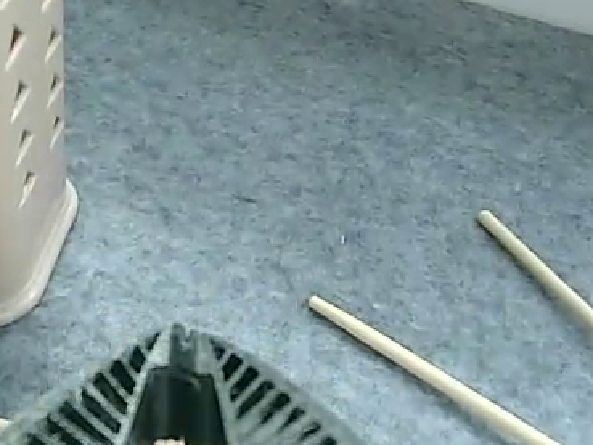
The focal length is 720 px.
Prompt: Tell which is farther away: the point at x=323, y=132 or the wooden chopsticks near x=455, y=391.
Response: The point at x=323, y=132.

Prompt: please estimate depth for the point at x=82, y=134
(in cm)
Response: 29.0 centimetres.

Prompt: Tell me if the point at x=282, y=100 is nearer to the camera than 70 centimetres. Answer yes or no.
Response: Yes.

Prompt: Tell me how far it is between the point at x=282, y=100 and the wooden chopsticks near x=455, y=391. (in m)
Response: 0.157 metres.

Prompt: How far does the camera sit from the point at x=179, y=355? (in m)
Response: 0.123 metres.

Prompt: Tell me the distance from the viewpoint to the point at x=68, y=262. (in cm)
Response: 24.4 centimetres.

